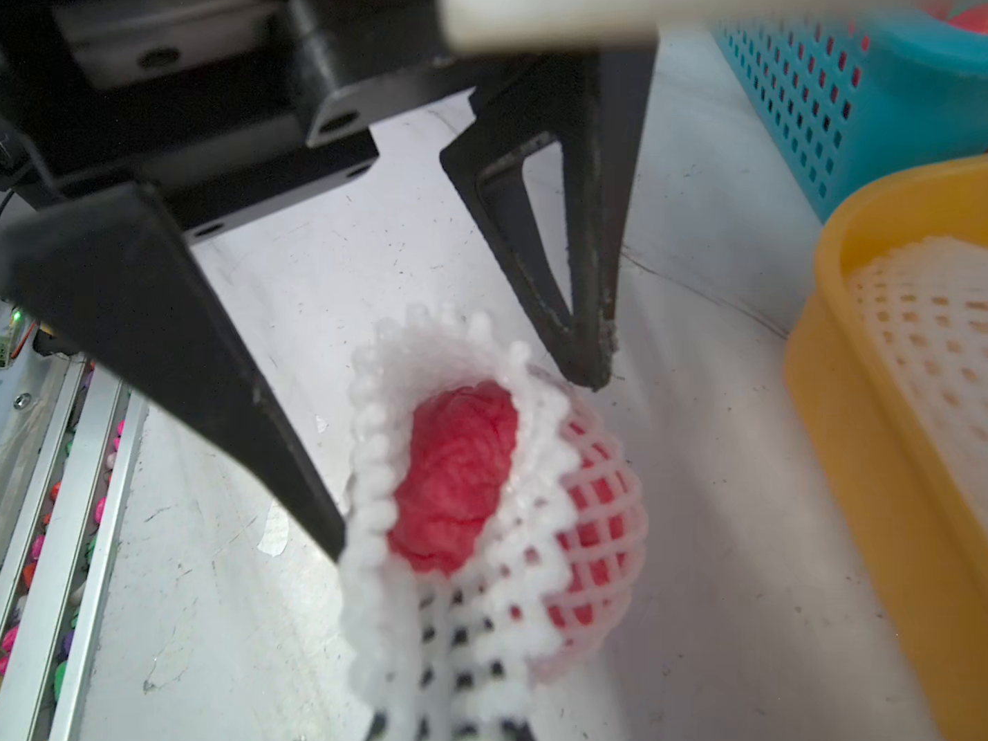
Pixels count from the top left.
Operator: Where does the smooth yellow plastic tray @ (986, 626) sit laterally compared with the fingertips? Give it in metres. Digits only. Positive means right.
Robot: 0.121
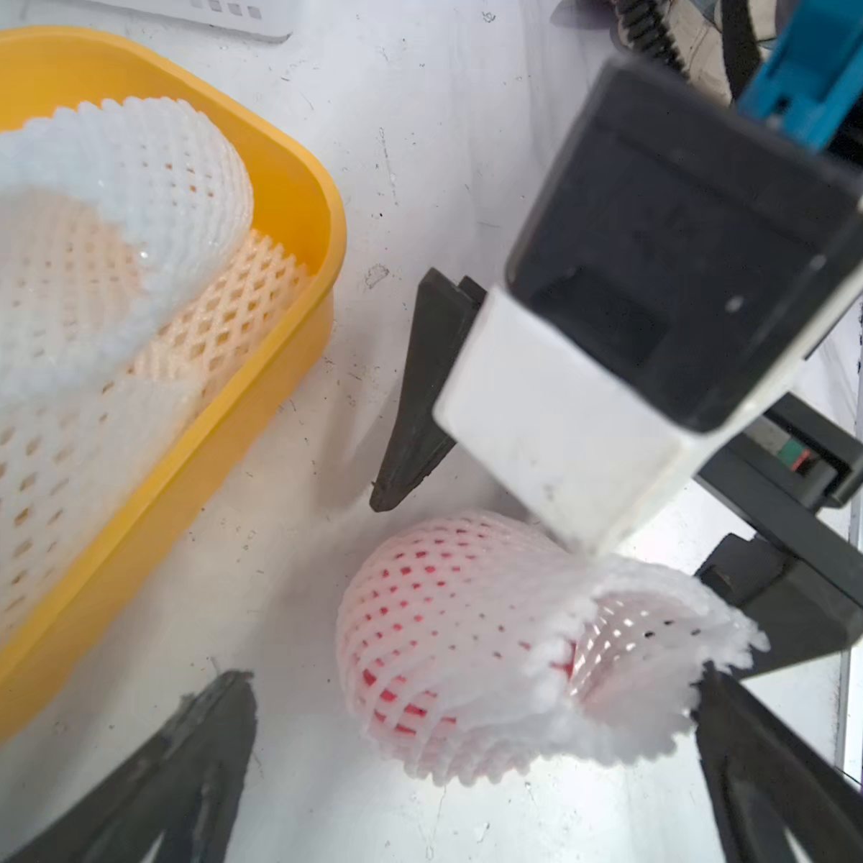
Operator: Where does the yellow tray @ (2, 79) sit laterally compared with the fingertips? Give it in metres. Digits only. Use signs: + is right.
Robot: -0.187
